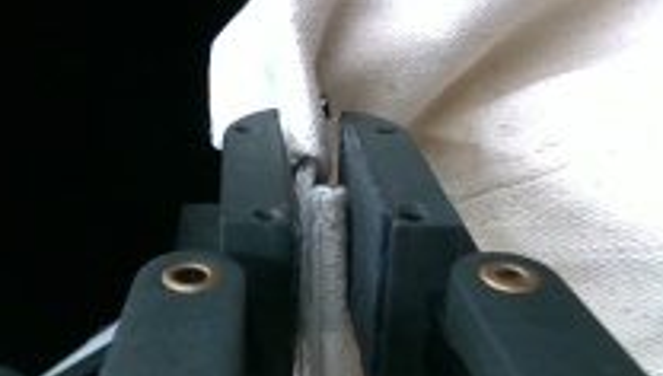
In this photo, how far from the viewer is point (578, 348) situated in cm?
6.5

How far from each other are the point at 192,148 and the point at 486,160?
3.937 ft

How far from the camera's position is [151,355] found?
62 mm

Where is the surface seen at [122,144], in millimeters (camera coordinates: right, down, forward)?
(-385, -79, 1243)

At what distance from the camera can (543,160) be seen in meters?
0.17

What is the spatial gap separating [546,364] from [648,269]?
0.357 ft

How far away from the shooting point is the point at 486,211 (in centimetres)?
17.2

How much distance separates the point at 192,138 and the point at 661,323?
1.23 m

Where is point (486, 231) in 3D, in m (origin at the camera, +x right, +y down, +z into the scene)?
(0.036, 0.010, 0.172)

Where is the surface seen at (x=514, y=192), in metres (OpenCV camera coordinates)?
(0.043, 0.001, 0.172)

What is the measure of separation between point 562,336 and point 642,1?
0.436ft

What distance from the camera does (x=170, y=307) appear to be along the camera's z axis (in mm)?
68

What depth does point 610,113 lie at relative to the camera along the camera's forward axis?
172mm

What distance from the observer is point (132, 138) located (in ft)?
4.11

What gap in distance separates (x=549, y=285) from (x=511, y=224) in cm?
10.0

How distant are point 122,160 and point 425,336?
123.2 cm

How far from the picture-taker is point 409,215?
85 millimetres

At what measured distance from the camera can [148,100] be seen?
1252mm
